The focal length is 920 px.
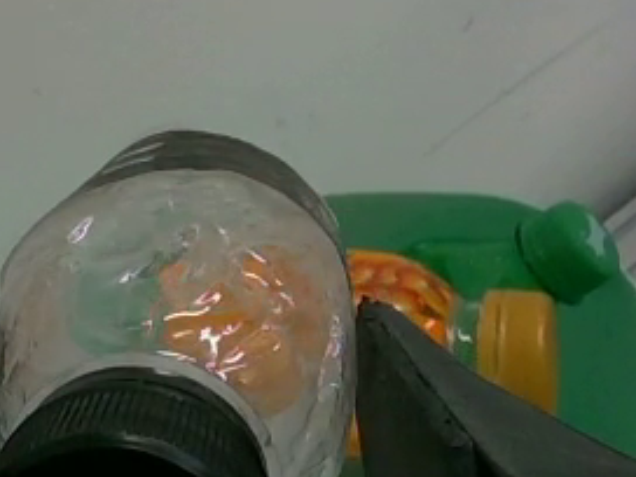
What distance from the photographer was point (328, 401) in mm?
130

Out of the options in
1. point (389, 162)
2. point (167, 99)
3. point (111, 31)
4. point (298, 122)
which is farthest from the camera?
point (389, 162)

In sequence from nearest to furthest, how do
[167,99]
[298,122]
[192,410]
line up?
[192,410] < [167,99] < [298,122]

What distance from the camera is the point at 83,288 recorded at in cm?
12.1

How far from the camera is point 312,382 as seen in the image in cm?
12.6

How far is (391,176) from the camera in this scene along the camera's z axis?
53.0cm

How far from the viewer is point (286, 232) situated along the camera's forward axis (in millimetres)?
135

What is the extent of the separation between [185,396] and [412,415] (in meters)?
0.025

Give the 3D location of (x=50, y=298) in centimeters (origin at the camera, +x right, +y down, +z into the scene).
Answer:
(-3.7, 0.8, 12.2)

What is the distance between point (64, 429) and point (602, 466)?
0.051 meters

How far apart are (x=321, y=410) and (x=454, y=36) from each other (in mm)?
406

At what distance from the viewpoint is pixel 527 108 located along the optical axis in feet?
1.929

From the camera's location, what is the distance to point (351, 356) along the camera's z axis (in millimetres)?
137

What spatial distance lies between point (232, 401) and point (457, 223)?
244 millimetres

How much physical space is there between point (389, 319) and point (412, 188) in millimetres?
420

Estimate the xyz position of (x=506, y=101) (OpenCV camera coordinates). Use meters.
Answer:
(0.113, -0.083, 0.569)

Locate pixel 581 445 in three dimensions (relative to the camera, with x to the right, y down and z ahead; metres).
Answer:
(0.025, 0.020, 0.092)

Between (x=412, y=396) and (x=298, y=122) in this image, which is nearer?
(x=412, y=396)

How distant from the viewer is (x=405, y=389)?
0.352ft

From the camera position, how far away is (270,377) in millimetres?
118

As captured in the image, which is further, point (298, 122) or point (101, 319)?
point (298, 122)

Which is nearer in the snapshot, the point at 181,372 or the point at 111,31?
the point at 181,372

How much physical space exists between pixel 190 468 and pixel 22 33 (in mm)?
279
